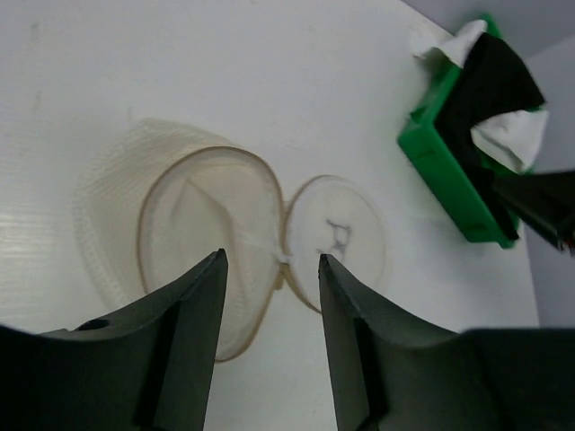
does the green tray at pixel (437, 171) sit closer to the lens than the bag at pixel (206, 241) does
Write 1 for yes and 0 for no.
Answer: 0
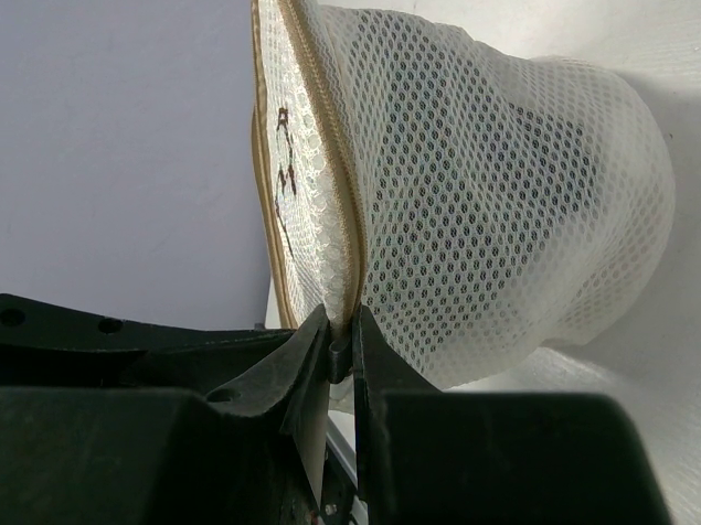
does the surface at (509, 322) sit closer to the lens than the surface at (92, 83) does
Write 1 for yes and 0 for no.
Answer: 1
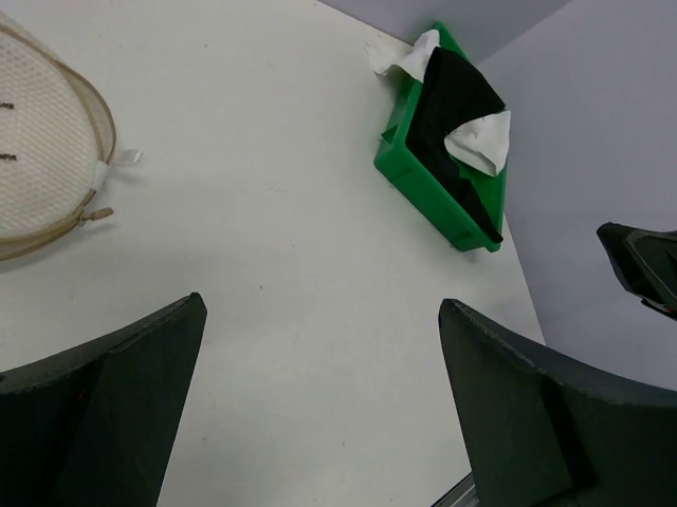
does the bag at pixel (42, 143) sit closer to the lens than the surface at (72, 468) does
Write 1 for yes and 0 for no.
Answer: 0
